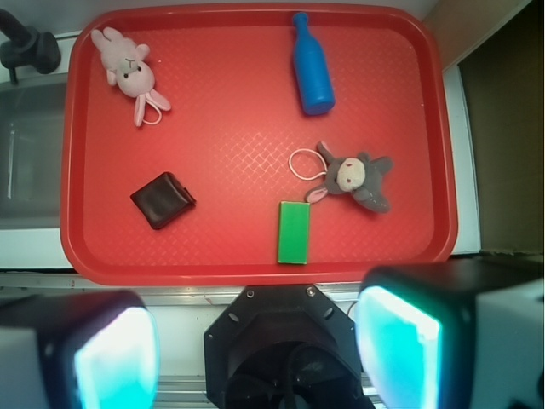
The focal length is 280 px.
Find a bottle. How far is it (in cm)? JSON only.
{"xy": [312, 66], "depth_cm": 27.7}
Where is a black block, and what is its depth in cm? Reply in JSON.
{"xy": [163, 199], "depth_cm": 27.1}
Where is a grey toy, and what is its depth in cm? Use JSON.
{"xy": [357, 176], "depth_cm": 26.3}
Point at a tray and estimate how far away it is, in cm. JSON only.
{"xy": [255, 270], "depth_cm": 27.8}
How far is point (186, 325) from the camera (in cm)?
28.3
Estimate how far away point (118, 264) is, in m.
0.282
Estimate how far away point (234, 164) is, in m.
0.293
